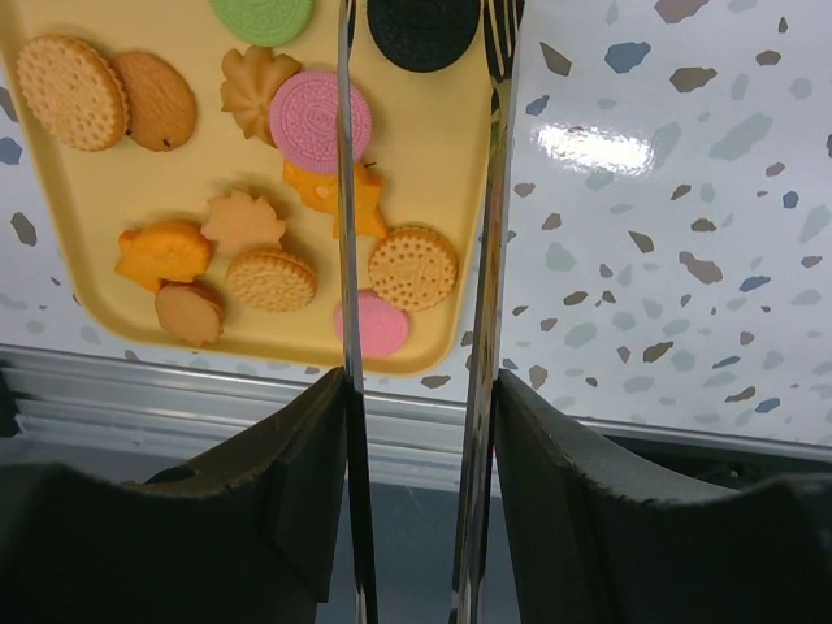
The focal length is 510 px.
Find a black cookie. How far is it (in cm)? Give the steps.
Pixel: (423, 33)
Edge pixels: (372, 36), (473, 36)
Apparent size = 473 − 372 = 101 px
Physical size ≈ 4.2 cm
Distance from the camera = focal length × physical size ÷ apparent size = 510 × 4.2 ÷ 101 = 21.2 cm
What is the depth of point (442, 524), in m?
0.421
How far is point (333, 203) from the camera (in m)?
0.250
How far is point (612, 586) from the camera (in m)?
0.062
